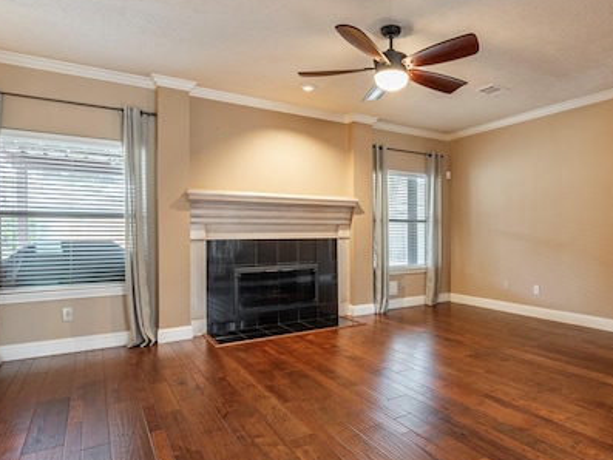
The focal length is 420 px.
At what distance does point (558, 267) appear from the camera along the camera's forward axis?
491 cm

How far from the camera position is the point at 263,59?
4064 millimetres

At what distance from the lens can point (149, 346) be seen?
182 inches

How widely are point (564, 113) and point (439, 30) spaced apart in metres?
2.76

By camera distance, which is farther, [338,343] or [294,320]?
[294,320]

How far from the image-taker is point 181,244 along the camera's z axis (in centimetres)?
484

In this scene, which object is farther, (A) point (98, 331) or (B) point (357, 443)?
(A) point (98, 331)

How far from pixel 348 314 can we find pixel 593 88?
160 inches

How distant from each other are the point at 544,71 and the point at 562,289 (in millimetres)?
2657

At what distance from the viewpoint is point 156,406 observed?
3041mm

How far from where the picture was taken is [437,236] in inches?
251

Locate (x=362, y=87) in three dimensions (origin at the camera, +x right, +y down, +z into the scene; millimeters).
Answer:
(643, -1579, 4635)

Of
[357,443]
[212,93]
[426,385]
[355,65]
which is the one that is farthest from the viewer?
[212,93]

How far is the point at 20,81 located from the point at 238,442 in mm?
3908

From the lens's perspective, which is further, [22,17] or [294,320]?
[294,320]

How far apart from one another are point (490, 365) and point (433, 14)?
2867 mm

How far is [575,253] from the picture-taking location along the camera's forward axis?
15.4 ft

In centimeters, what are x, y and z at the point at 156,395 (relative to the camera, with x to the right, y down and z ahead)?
(-103, 119, 324)

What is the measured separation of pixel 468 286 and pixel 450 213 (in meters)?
1.22

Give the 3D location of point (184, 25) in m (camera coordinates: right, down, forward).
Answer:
(-0.91, -1.59, 3.49)

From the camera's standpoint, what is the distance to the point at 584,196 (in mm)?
4614

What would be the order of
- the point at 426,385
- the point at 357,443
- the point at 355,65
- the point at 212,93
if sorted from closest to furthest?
the point at 357,443 < the point at 426,385 < the point at 355,65 < the point at 212,93

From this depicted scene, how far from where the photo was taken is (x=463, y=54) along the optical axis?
288cm
